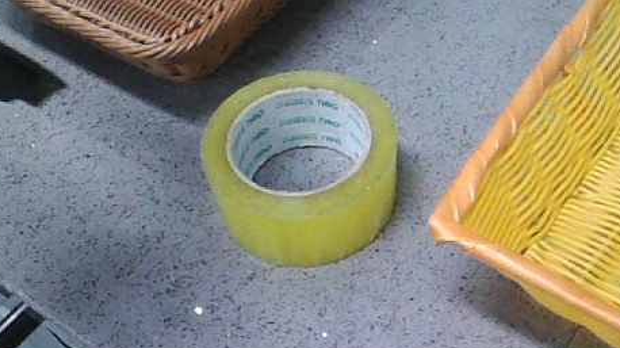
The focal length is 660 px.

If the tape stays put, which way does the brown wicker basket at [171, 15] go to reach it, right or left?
Right

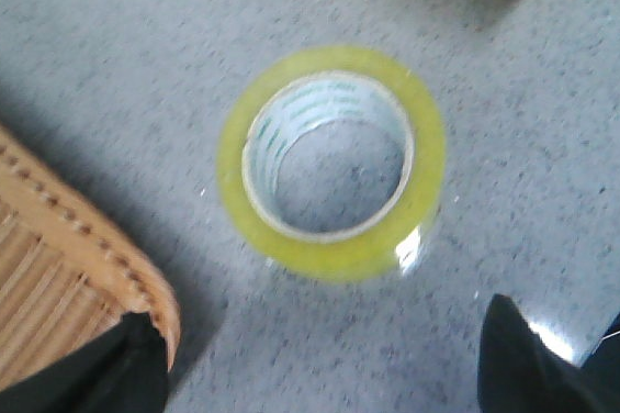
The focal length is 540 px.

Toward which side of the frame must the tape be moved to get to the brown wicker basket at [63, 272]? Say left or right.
Left

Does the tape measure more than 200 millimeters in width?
No

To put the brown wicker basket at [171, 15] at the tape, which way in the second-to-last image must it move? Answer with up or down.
Down

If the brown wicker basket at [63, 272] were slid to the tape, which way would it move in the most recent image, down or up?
Up

